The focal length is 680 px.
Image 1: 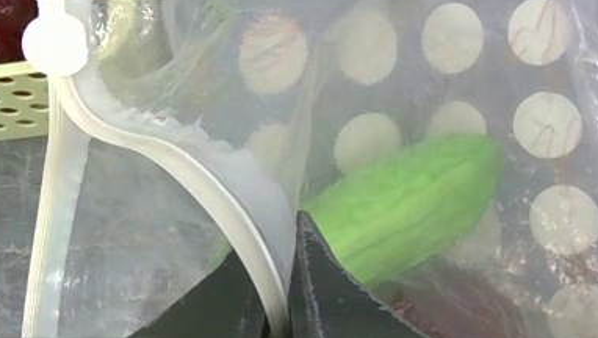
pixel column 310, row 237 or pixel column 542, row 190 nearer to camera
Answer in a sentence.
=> Between pixel column 310, row 237 and pixel column 542, row 190, the one closer to the camera is pixel column 310, row 237.
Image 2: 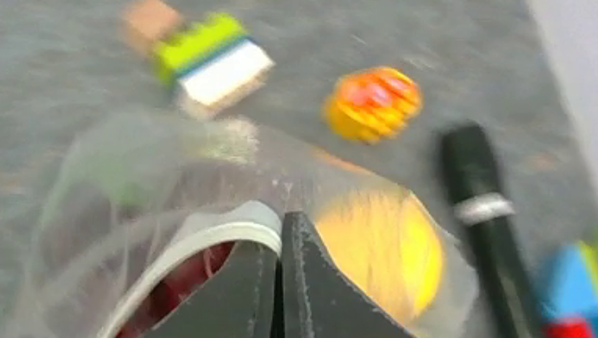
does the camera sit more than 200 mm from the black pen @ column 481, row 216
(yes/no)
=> yes
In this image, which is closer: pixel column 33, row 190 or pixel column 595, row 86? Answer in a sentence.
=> Between pixel column 595, row 86 and pixel column 33, row 190, the nearer to the camera turns out to be pixel column 33, row 190.
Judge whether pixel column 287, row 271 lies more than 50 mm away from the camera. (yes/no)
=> yes
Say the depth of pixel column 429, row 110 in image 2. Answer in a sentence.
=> The estimated depth of pixel column 429, row 110 in image 2 from the camera is 551 mm.
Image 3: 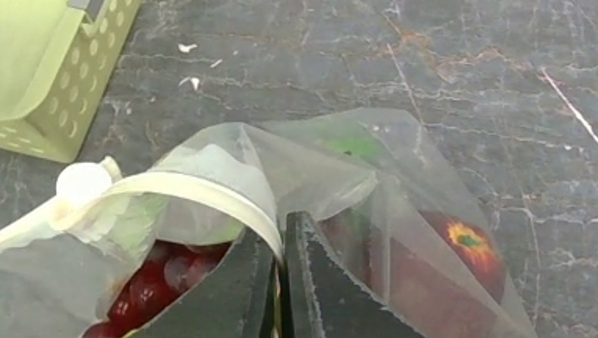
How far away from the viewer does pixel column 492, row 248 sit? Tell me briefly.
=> The scene depth at pixel column 492, row 248 is 350 mm.
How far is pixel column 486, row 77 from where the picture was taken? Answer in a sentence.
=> In this image, the depth of pixel column 486, row 77 is roughly 389 mm.
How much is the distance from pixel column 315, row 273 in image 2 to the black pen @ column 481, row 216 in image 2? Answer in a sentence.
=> The distance of pixel column 315, row 273 in image 2 from the black pen @ column 481, row 216 in image 2 is about 404 mm.
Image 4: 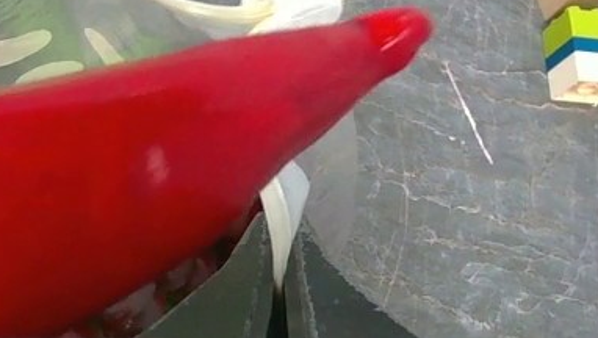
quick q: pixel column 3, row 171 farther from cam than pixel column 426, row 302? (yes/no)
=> no
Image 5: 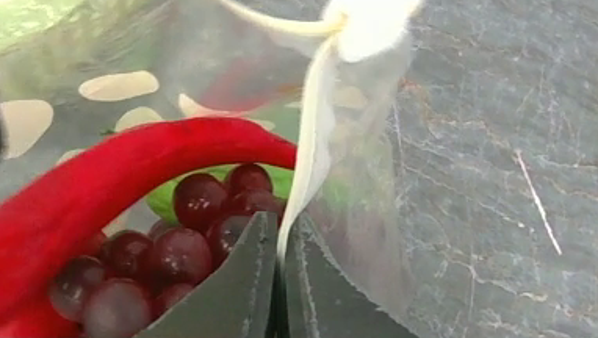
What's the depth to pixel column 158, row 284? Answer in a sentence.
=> Along the camera's viewing axis, pixel column 158, row 284 is 206 mm out.
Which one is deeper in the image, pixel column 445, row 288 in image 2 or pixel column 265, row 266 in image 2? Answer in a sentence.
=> Between pixel column 265, row 266 in image 2 and pixel column 445, row 288 in image 2, the one lying at greater depth is pixel column 445, row 288 in image 2.
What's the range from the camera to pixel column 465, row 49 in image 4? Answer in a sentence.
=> Seen from the camera, pixel column 465, row 49 in image 4 lies at a depth of 423 mm.
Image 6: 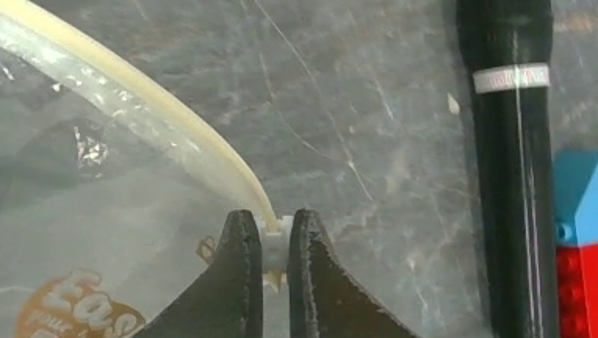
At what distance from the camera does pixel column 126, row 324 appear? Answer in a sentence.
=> The range from the camera to pixel column 126, row 324 is 155 mm.
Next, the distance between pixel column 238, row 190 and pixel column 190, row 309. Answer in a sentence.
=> From pixel column 238, row 190 to pixel column 190, row 309 it is 57 mm.
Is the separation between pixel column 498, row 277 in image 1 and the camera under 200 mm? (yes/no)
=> no
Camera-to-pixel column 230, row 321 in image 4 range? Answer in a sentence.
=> The scene depth at pixel column 230, row 321 in image 4 is 86 mm.
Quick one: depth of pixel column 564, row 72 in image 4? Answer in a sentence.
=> The range from the camera to pixel column 564, row 72 in image 4 is 412 mm.
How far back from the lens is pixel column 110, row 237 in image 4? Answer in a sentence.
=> Pixel column 110, row 237 in image 4 lies at roughly 103 mm from the camera.
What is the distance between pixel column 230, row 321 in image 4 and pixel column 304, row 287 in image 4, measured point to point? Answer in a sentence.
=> The estimated distance from pixel column 304, row 287 in image 4 to pixel column 230, row 321 in image 4 is 16 mm.
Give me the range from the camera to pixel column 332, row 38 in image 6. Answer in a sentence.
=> Pixel column 332, row 38 in image 6 is at a depth of 323 mm.
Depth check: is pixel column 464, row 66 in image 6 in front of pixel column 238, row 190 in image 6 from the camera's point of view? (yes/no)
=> no
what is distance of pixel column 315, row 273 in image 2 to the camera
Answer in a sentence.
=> As far as I can tell, pixel column 315, row 273 in image 2 is 105 mm from the camera.
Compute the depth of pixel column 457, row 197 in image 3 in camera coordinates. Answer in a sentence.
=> The picture puts pixel column 457, row 197 in image 3 at a depth of 361 mm.
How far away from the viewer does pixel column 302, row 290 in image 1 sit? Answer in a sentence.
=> The estimated depth of pixel column 302, row 290 in image 1 from the camera is 98 mm.
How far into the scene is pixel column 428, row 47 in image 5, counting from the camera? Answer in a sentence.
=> The distance from the camera to pixel column 428, row 47 in image 5 comes out to 452 mm.
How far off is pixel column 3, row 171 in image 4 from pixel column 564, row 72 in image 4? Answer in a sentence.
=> Between pixel column 564, row 72 in image 4 and pixel column 3, row 171 in image 4, the distance is 384 mm.
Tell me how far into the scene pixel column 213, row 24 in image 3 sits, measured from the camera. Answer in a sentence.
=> The camera is separated from pixel column 213, row 24 in image 3 by 413 mm.
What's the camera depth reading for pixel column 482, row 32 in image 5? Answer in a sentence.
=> In camera coordinates, pixel column 482, row 32 in image 5 has a depth of 465 mm.
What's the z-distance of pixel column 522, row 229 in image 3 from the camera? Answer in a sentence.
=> The range from the camera to pixel column 522, row 229 in image 3 is 357 mm.
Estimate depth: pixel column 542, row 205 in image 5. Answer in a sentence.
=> Pixel column 542, row 205 in image 5 is at a depth of 419 mm.
